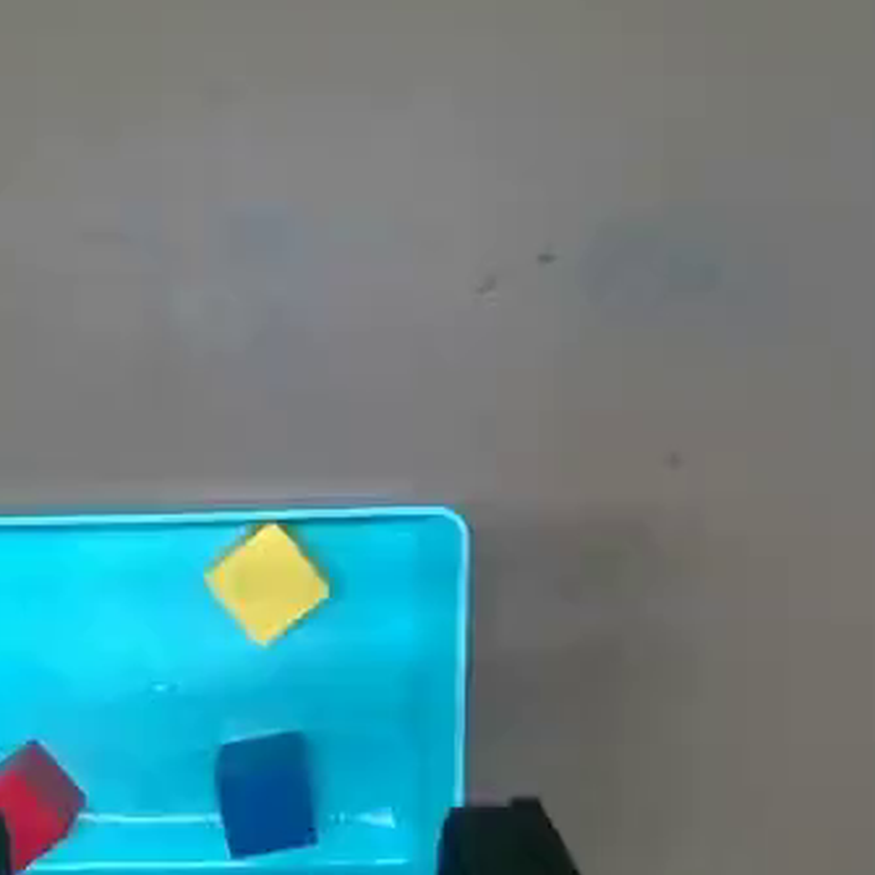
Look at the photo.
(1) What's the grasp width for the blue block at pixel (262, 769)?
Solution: 1.9 inches
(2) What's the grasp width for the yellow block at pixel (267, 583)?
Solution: 2.0 inches
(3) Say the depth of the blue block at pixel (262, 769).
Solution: 21.6 inches
